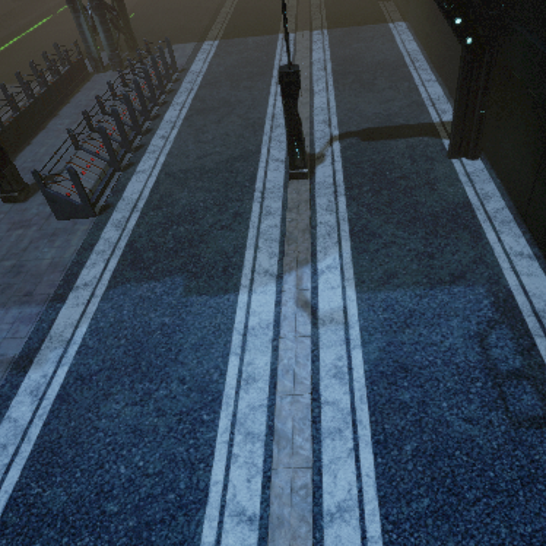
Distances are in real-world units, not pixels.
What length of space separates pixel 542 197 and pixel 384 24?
17.2 meters

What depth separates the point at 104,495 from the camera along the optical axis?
6149 mm

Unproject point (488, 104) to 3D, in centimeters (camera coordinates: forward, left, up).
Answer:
(1129, -506, 384)

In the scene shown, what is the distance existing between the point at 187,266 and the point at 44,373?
3419mm

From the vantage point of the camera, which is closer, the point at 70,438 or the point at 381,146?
the point at 70,438

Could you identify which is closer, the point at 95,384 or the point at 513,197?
the point at 95,384

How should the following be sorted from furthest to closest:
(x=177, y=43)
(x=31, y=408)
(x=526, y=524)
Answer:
(x=177, y=43) > (x=31, y=408) > (x=526, y=524)

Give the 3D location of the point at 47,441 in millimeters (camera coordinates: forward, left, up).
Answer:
(7013, 3387, -2576)

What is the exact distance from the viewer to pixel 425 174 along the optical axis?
1188 cm

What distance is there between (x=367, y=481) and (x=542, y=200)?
6495mm

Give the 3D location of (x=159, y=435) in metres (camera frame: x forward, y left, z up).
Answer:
(6.80, 1.67, -2.44)

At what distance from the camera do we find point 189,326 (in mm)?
8626

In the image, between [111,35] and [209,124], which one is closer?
[209,124]

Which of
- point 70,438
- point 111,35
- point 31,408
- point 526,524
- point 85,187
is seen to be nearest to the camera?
point 526,524

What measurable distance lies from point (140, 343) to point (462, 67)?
30.3 feet

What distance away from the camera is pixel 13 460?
6829 millimetres

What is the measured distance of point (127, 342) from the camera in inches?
335

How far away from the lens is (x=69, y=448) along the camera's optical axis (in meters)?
6.85

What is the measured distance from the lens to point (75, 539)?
572 centimetres

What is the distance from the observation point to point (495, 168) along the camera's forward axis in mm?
11467

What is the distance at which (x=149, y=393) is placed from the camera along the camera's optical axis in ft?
24.6

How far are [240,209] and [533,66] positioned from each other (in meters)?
6.60

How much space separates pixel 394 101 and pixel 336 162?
441cm
